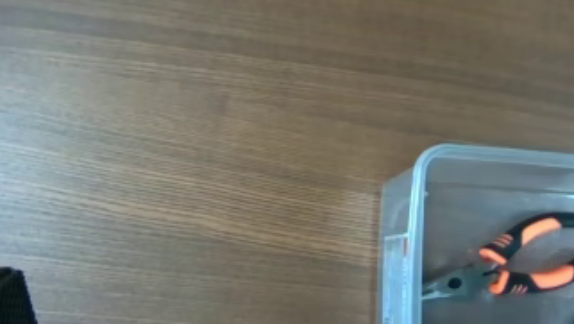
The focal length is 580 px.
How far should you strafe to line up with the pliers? Maybe 10.7 cm to the right.
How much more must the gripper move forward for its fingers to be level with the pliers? That'd be 24.0 cm.
